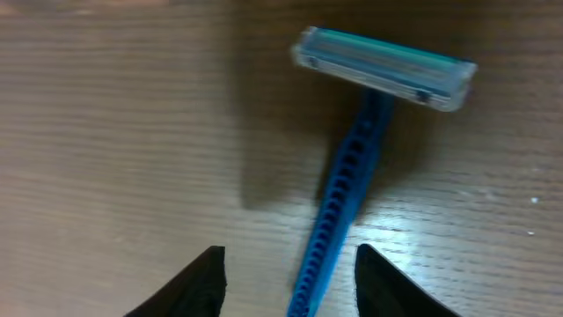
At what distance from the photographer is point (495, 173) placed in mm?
89

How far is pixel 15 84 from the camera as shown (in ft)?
0.380

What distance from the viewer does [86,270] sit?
0.156 metres

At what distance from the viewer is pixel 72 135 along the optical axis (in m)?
0.120

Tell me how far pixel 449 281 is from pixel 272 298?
0.246ft

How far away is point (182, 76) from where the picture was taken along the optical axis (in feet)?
0.324

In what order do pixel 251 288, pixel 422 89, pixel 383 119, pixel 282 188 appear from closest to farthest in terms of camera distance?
pixel 422 89 → pixel 383 119 → pixel 282 188 → pixel 251 288

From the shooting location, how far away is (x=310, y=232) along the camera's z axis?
0.371 ft

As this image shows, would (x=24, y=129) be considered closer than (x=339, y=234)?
No

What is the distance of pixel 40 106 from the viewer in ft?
0.386

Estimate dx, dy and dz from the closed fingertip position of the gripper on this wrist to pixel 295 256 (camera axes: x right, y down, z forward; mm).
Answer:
(6, 7, 24)

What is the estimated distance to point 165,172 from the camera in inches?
4.60

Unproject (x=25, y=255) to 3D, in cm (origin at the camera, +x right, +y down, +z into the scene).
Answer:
(-14.9, 5.6, 16.3)

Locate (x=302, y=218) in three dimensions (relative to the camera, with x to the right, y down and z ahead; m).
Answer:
(0.007, 0.023, 0.111)

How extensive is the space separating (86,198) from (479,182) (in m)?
0.162

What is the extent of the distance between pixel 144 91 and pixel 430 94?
0.094 m

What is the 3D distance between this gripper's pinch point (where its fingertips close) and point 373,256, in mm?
30

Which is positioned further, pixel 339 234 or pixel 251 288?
pixel 251 288

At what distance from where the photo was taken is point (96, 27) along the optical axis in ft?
0.323

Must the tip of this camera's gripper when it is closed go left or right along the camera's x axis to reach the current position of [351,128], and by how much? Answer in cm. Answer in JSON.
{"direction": "right", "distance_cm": 2.3}

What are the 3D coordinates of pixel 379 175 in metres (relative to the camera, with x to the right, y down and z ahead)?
(0.033, 0.006, 0.098)

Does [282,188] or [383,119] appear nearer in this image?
[383,119]

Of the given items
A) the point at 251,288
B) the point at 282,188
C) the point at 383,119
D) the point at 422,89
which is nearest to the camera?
the point at 422,89

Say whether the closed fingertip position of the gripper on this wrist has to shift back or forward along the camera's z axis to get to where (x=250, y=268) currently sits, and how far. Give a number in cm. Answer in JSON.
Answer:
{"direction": "forward", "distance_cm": 3.3}

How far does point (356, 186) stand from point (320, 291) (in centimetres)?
5.2
